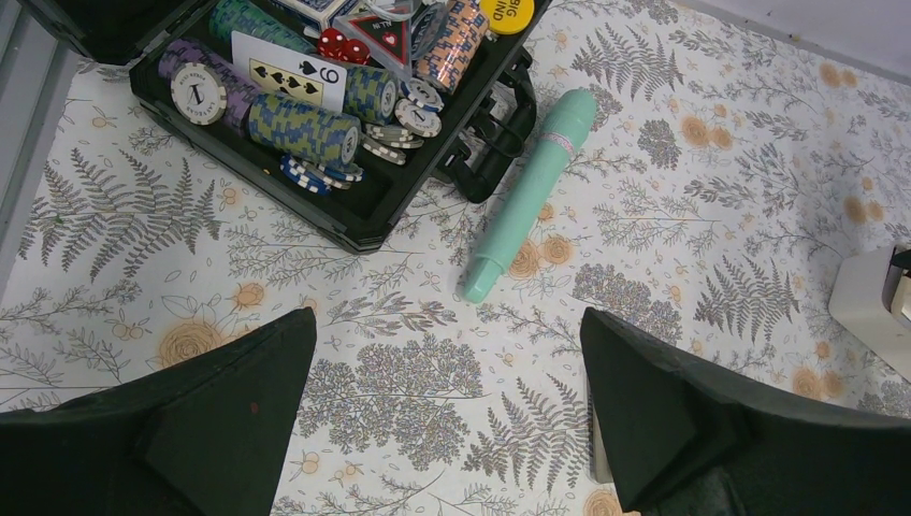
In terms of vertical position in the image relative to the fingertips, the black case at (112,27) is further up.
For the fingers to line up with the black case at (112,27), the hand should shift 22.6 cm to the left.
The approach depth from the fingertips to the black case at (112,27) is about 23.1 cm.
